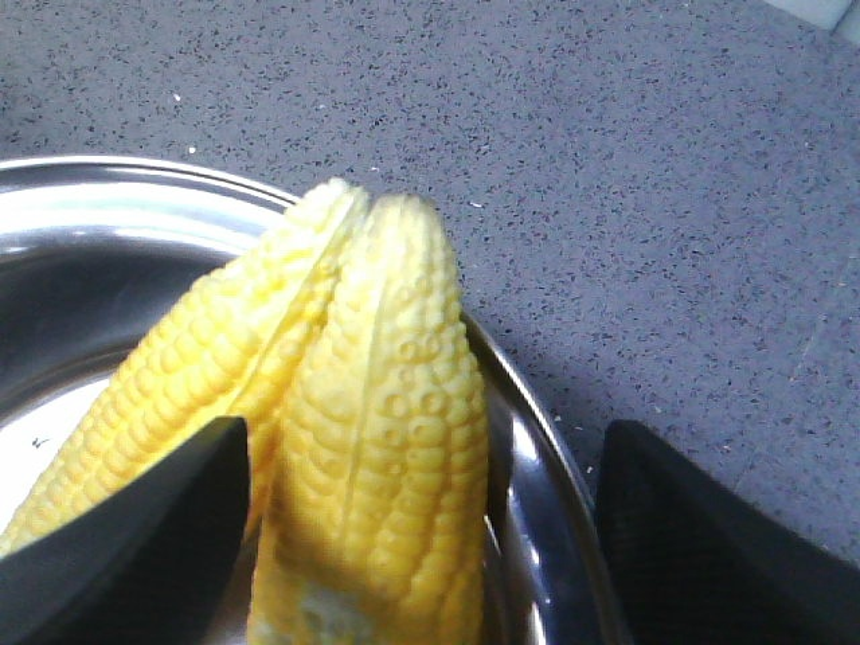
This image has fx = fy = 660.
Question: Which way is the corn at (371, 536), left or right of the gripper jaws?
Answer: It's left for the corn at (371, 536).

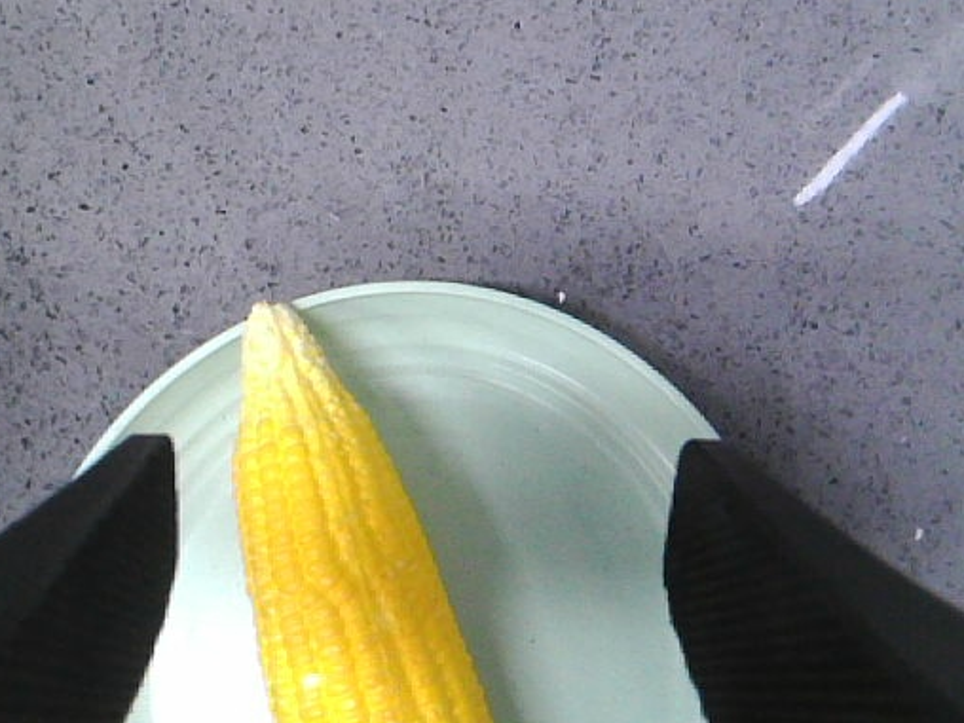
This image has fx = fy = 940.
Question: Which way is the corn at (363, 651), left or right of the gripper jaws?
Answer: It's left for the corn at (363, 651).

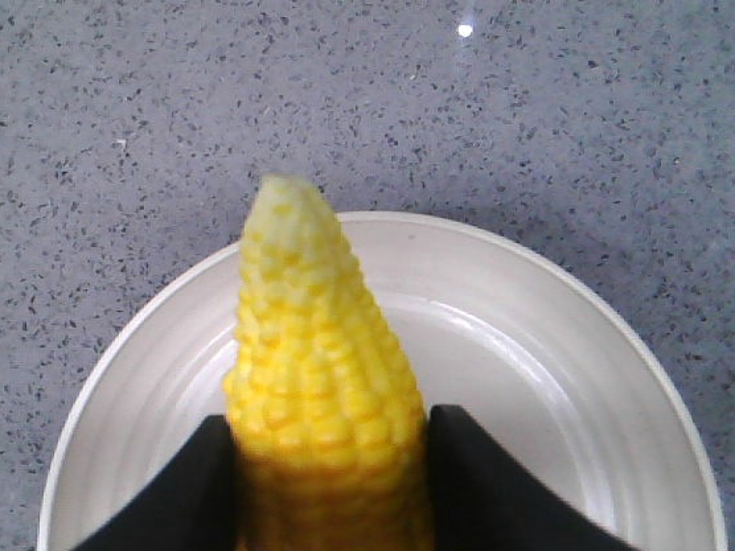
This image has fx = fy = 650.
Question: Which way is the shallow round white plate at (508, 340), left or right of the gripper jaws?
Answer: It's right for the shallow round white plate at (508, 340).

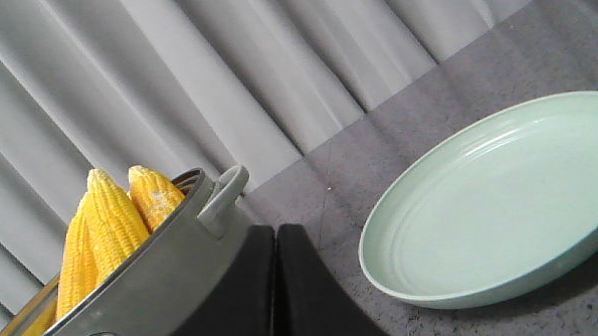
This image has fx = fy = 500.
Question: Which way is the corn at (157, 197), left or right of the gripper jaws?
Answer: It's left for the corn at (157, 197).

